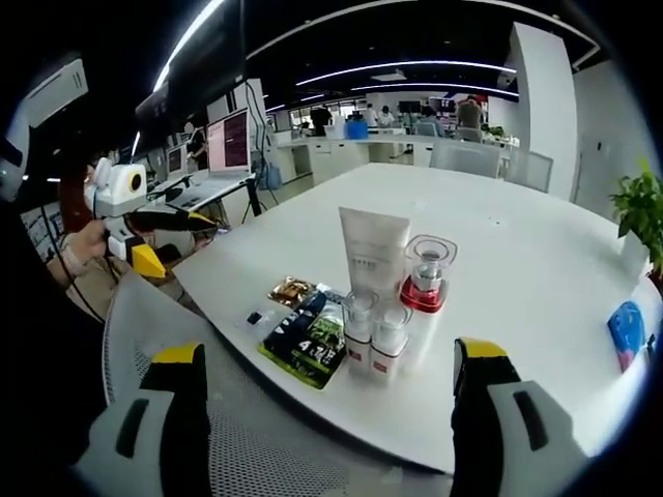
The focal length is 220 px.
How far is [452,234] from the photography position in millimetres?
458

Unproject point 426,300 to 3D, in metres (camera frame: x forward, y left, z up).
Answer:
(0.158, -0.076, -0.042)

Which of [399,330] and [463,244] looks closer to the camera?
[399,330]

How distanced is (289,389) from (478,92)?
21.425ft

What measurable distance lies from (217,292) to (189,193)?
50.7cm

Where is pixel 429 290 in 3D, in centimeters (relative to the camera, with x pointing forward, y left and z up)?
(15.7, -7.8, -3.4)

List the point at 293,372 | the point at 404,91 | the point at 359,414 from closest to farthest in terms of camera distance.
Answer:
1. the point at 359,414
2. the point at 293,372
3. the point at 404,91

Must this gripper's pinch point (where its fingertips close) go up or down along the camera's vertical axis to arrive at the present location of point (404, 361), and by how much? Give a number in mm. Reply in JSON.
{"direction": "down", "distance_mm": 69}

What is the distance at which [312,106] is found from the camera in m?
5.078

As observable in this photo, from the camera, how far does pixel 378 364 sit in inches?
7.28

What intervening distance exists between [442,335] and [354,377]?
13.1 centimetres

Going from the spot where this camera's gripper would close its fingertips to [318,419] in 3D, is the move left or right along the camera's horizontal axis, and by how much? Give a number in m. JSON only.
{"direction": "left", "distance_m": 0.024}

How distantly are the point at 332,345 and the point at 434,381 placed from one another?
14.1 centimetres

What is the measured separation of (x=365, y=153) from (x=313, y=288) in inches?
112.59

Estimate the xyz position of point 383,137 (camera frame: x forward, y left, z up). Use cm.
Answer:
(271.3, -75.2, 154.5)

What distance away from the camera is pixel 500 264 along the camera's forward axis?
34.1cm

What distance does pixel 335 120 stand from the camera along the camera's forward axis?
8.851ft

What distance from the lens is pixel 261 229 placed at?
61.3 cm

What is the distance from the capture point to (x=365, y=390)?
8.20 inches

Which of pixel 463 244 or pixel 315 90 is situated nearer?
pixel 463 244

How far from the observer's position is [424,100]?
13.819 ft

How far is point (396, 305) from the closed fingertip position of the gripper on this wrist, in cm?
5.9

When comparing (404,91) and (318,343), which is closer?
(318,343)

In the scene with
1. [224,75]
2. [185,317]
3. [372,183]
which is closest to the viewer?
[185,317]

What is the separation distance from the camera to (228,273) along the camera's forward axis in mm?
443

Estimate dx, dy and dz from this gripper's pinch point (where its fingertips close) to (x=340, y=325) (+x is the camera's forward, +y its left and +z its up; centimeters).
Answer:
(16.8, -0.3, -5.5)

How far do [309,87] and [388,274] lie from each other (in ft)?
21.046
